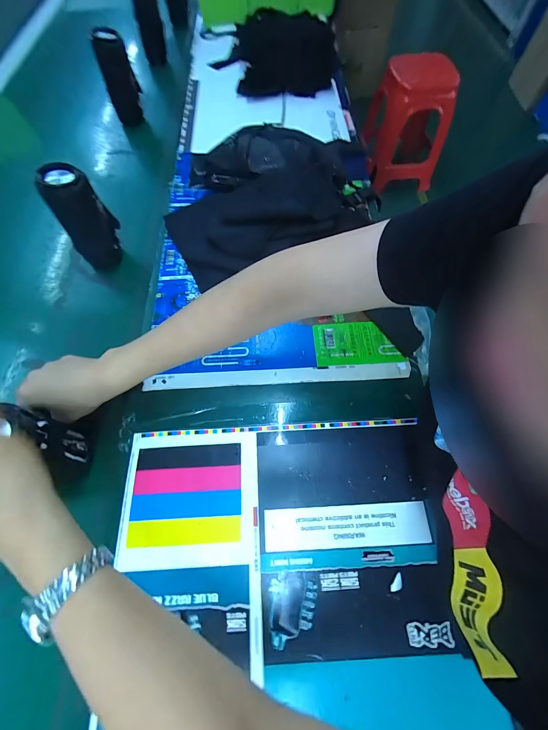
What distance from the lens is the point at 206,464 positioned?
0.358 metres

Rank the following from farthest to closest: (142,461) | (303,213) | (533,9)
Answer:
1. (533,9)
2. (303,213)
3. (142,461)

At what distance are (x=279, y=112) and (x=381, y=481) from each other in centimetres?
86.4

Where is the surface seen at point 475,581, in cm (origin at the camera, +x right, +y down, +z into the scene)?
(13.9, 15.0, 20.4)

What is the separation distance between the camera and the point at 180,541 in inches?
12.78

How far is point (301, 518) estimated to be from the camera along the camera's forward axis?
1.094 feet

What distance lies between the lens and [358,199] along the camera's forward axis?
54.5 cm

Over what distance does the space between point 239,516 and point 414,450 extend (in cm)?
22.1

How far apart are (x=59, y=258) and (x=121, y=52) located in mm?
411

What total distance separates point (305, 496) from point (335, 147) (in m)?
0.628

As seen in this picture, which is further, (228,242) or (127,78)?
(127,78)

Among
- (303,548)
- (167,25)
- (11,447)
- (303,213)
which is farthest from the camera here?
(167,25)

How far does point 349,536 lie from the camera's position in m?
0.324

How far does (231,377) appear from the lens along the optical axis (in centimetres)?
40.7

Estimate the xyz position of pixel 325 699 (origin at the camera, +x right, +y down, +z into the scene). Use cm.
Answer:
(4.7, 30.4, 26.7)

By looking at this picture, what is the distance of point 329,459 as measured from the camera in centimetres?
35.9

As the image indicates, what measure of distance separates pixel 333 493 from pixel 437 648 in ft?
0.530

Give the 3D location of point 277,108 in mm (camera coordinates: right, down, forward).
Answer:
(8, -625, 718)

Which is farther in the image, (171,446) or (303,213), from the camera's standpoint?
(303,213)

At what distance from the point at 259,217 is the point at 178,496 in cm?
40.9

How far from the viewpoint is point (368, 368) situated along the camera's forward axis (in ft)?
1.340

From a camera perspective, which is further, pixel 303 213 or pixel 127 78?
pixel 127 78

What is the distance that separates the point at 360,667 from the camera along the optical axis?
281 millimetres
